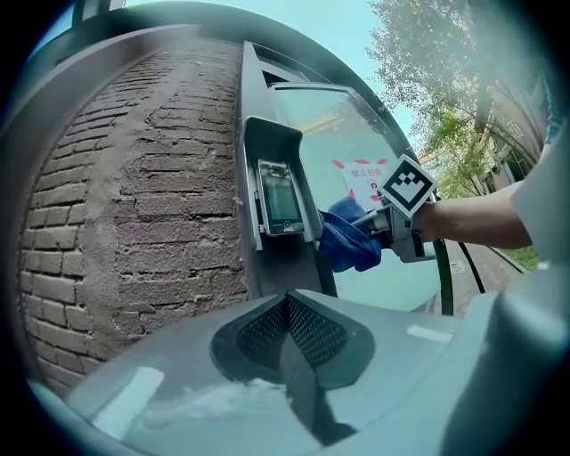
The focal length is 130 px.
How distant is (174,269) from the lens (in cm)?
23.5

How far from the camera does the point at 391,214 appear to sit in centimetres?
16.7

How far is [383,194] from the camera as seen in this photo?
6.51 inches

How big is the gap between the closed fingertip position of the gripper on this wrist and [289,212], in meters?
0.156

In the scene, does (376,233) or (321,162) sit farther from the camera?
(321,162)

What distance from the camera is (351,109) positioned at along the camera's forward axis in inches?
30.61

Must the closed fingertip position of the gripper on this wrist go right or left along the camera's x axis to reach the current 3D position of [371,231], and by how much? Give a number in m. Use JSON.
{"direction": "right", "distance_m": 0.138}

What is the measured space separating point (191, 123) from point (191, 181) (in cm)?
26.6

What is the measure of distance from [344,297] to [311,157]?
640 mm

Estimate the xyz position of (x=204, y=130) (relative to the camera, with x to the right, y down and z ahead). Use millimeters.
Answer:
(-289, -336, 371)

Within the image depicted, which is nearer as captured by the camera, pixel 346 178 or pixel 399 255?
pixel 399 255

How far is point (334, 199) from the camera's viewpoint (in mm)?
553

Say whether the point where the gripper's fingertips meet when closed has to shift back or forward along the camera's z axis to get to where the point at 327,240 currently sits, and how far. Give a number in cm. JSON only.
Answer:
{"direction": "forward", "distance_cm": 14.3}

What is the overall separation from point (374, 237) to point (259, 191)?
220 millimetres

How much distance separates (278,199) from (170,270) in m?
0.278

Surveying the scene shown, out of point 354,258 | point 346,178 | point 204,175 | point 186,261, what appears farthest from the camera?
point 346,178

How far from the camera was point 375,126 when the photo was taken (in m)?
0.730

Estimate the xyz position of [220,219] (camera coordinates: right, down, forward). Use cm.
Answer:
(-16.9, -1.5, 32.3)

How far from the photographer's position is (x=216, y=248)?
295 mm

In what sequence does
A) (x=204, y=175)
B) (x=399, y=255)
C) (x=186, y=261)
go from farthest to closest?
(x=204, y=175) → (x=186, y=261) → (x=399, y=255)

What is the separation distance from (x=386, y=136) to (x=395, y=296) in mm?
968

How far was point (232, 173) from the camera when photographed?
37.6 cm

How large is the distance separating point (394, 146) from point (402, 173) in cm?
87.9

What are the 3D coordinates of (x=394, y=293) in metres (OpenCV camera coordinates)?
(0.468, 0.297, 0.457)

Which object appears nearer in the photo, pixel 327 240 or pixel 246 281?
pixel 327 240

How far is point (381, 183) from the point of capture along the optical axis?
165 mm

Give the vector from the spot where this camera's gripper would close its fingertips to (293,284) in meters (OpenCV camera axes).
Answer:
(0.005, 0.055, 0.125)
